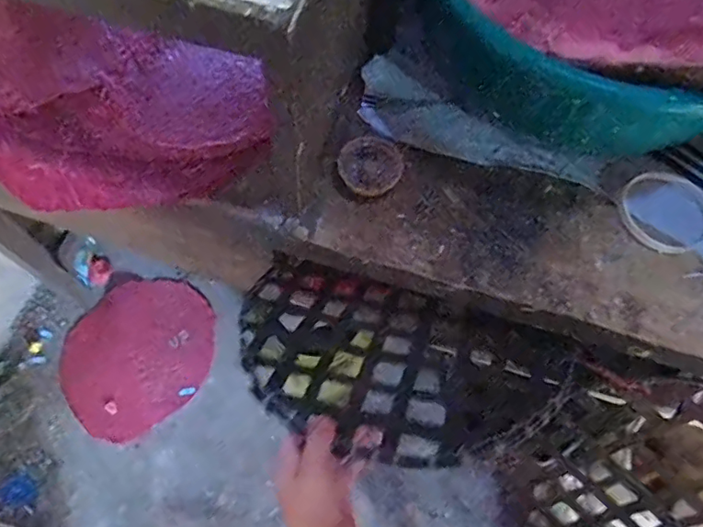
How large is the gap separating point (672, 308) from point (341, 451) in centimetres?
33.4

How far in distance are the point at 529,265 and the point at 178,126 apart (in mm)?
371

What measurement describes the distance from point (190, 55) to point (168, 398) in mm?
860

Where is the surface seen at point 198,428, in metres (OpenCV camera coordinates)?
(-0.332, 0.357, 1.168)

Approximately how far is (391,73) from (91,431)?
100.5cm

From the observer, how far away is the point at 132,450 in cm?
114.5

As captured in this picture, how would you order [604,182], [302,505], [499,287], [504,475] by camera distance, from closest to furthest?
[302,505], [499,287], [604,182], [504,475]

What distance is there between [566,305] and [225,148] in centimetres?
36.2

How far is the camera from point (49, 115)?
1.750 ft

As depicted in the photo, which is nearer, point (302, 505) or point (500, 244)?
point (302, 505)

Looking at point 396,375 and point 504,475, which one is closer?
point 396,375

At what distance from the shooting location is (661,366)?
1.736 feet

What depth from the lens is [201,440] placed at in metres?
1.160

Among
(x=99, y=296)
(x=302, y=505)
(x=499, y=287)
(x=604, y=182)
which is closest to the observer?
(x=302, y=505)

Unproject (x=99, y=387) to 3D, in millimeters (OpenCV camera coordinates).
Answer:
(-560, 277, 1197)

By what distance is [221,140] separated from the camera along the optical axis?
541 millimetres

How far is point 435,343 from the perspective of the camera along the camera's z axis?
586 mm

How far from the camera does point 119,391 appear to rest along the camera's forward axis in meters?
1.199

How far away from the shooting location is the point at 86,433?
3.801 ft

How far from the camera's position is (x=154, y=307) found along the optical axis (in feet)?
4.211

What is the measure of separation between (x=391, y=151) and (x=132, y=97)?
264 mm

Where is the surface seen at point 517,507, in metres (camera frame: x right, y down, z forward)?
(0.220, 0.323, 0.722)

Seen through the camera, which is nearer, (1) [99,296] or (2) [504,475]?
(2) [504,475]
